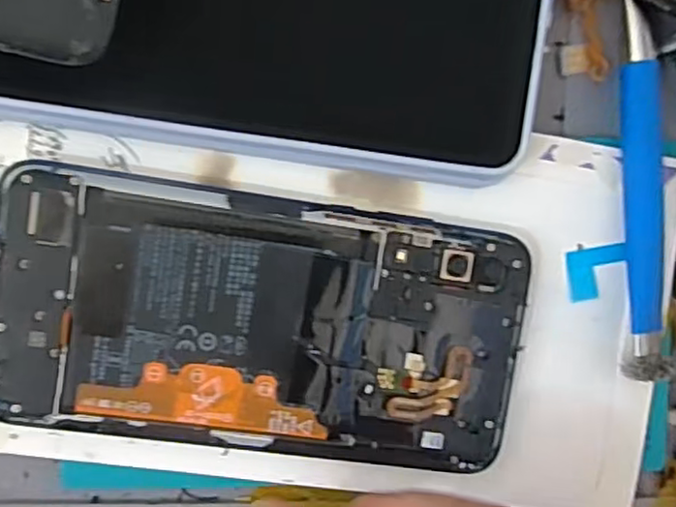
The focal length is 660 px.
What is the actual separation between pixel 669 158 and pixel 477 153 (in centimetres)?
7.5

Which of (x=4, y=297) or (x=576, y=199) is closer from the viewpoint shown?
(x=4, y=297)

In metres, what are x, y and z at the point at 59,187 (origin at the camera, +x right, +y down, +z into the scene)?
(-0.078, -0.018, 0.178)

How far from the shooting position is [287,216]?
0.634 ft

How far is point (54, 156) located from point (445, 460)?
0.491ft

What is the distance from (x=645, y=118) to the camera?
0.728 ft

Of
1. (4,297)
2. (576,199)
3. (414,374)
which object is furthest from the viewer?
(576,199)

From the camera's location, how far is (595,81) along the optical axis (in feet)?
0.75

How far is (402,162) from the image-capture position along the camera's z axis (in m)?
0.20

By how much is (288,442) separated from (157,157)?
9.3cm

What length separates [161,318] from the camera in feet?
0.60

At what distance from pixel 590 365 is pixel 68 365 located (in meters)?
0.16

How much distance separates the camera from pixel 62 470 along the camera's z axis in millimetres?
186

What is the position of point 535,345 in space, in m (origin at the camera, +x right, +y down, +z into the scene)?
(0.062, 0.031, 0.220)

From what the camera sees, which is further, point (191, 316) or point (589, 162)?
point (589, 162)

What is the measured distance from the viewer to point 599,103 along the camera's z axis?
229mm

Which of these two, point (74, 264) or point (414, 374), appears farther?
point (414, 374)

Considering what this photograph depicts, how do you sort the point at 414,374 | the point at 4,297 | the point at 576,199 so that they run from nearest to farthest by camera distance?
the point at 4,297 → the point at 414,374 → the point at 576,199

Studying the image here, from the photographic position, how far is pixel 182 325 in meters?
0.18

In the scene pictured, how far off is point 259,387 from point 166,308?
3.6 centimetres

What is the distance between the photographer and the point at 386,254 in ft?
0.66

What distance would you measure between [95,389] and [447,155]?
4.82 inches

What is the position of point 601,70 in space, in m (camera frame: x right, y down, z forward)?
(0.081, -0.056, 0.229)
